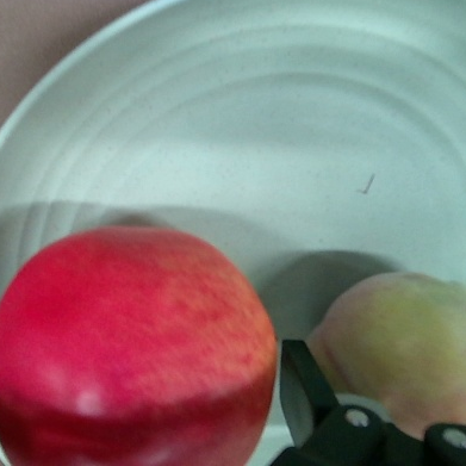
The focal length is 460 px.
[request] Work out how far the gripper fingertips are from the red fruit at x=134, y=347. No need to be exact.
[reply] approx 59 millimetres
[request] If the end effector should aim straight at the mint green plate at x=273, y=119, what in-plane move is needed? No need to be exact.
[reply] Just 42 millimetres right and 81 millimetres up.
